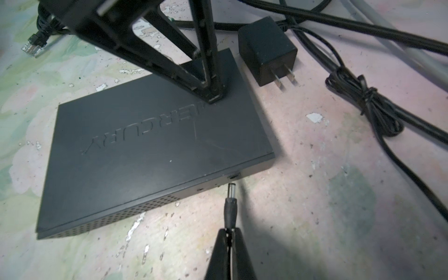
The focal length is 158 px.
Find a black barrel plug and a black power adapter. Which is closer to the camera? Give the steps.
Black barrel plug: pixel (230, 208), depth ≈ 9.7 cm
Black power adapter: pixel (266, 55), depth ≈ 13.2 cm
Compare the depths: 9.7 < 13.2
Closer: black barrel plug
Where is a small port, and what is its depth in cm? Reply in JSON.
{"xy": [234, 176], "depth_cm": 11.1}
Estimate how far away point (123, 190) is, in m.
0.105
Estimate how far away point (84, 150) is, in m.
0.122
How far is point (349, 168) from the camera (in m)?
0.116
